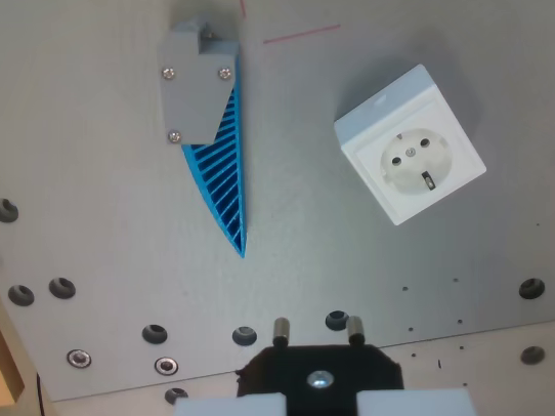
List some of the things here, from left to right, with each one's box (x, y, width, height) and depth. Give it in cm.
1. blue plastic object: [182, 73, 64, 184]; 36.9 cm
2. white power socket: [335, 65, 151, 160]; 35.4 cm

